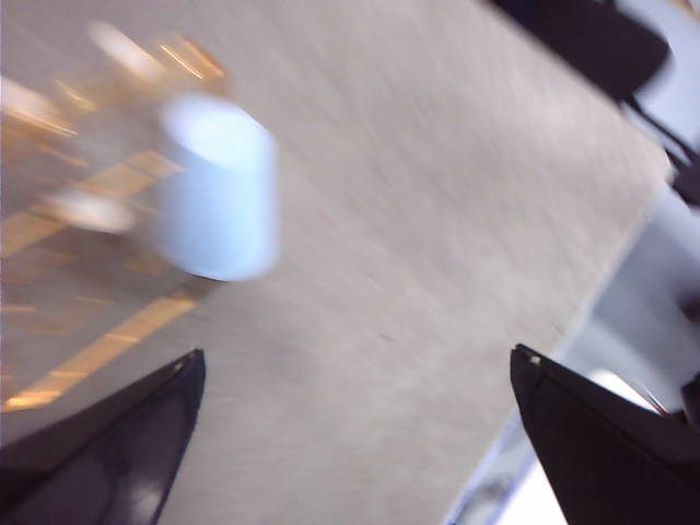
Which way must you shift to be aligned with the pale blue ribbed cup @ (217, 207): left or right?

Left

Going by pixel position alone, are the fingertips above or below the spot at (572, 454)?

Above

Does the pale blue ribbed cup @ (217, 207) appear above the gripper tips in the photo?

Yes

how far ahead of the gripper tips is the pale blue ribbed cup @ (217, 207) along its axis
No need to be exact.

0.21 m

